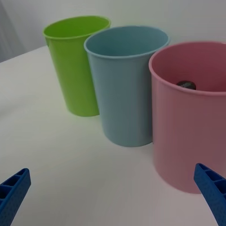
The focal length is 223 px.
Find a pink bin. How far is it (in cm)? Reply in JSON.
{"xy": [197, 136], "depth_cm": 31.2}
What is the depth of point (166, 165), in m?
0.392
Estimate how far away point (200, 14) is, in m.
0.479
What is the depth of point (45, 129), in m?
0.581
